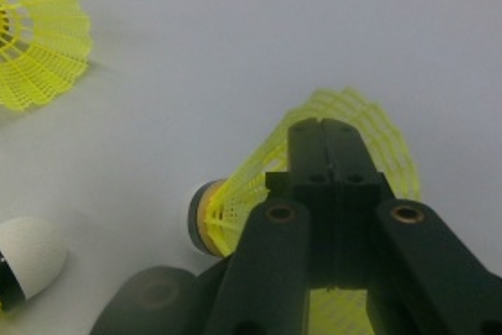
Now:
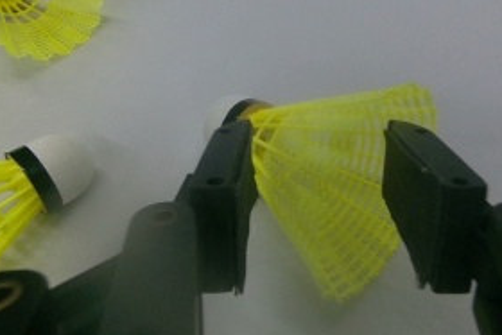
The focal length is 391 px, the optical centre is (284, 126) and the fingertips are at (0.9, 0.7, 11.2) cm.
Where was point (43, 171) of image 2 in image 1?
[5, 265]
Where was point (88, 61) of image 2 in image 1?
[69, 113]
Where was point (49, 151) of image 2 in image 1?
[14, 242]
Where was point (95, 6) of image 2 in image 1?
[82, 52]
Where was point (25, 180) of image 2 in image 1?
out of view
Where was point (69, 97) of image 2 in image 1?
[43, 158]
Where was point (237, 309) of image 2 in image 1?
out of view
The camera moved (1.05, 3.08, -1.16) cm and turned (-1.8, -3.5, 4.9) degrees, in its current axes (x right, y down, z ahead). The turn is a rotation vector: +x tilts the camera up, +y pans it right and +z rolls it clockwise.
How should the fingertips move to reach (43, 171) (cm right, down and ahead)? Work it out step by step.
Match in image 1: (5, 265)
Lens distortion: small
Corrected for the turn = (5, 265) rotated by (1.8, 3.5, -4.9) degrees = (54, 267)
Parallax in y = 267 − 171 = 96 px
Pixels from centre = 267 − 126 = 141 px
Depth = (focal length × move down − pixels from centre × move ahead) / parallax = (391 × 3.08 − 141 × (-1.16)) / 96 = (1204.28 − (-163.56)) / 96 = 1367.84 / 96 = 14.2 cm
Right of the camera = (x − centre x) × depth / focal length = (43 − 284) × 14.2 / 391 = -8.8 cm
Down from the camera = (y − centre y) × depth / focal length = (171 − 126) × 14.2 / 391 = 1.6 cm
From the fingertips = (right, down, depth) − fingertips = (-8.8, 1.6, 14.2) − (0.9, 0.7, 11.2) = (-9.7, 0.9, 3.0) cm
Between the fingers? no
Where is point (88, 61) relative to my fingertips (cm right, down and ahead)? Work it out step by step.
Match in image 1: (69, 113)
Lens distortion: small
Corrected for the turn = (69, 113) rotated by (1.8, 3.5, -4.9) degrees = (98, 118)
Parallax in y = 118 − 61 = 57 px
Pixels from centre = 118 − 126 = -8 px
Depth = (focal length × move down − pixels from centre × move ahead) / parallax = (391 × 3.08 − (-8) × (-1.16)) / 57 = (1204.28 − 9.28) / 57 = 1195 / 57 = 21.0 cm
Right of the camera = (x − centre x) × depth / focal length = (88 − 284) × 21.0 / 391 = -10.5 cm
Down from the camera = (y − centre y) × depth / focal length = (61 − 126) × 21.0 / 391 = -3.5 cm
From the fingertips = (right, down, depth) − fingertips = (-10.5, -3.5, 21.0) − (0.9, 0.7, 11.2) = (-11.4, -4.2, 9.8) cm
Between the fingers? no
